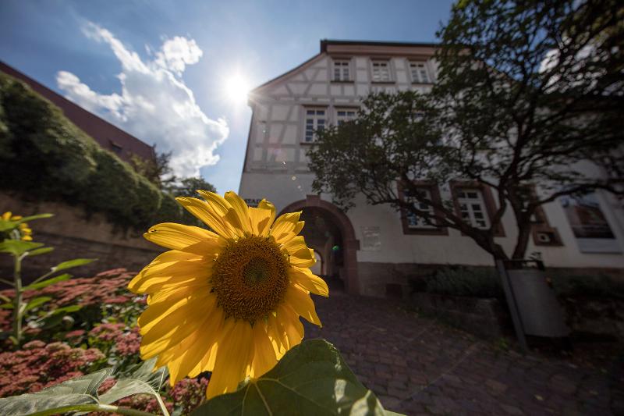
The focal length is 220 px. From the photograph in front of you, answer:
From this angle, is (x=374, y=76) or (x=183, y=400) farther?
(x=374, y=76)

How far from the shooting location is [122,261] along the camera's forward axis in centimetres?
758

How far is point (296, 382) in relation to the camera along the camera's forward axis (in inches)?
20.4

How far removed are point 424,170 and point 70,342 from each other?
11334 mm

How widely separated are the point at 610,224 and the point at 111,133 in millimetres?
34398

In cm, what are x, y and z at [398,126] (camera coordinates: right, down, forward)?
(271, -255, 695)

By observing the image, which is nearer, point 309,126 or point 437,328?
point 437,328

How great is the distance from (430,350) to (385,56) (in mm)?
14849

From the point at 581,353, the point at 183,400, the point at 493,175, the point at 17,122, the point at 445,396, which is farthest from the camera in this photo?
the point at 493,175

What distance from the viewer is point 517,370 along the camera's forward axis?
322 centimetres

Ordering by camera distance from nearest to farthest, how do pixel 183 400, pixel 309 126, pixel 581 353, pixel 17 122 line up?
pixel 183 400, pixel 581 353, pixel 17 122, pixel 309 126

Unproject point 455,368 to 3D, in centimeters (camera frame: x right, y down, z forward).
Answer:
(206, 229, 317)

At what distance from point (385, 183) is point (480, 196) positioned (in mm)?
5560

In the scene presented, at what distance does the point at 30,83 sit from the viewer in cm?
1576

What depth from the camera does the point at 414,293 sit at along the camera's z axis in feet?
23.9

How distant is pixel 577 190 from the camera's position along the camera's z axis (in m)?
6.13

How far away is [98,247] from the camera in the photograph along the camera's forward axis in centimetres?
692

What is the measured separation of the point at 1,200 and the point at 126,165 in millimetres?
3074

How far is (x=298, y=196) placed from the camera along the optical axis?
9570 mm

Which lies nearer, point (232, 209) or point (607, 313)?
point (232, 209)

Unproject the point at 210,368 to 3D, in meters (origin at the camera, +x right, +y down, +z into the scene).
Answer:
(-0.39, 0.61, 0.84)

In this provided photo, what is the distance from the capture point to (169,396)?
129 cm

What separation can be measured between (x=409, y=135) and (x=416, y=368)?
612cm
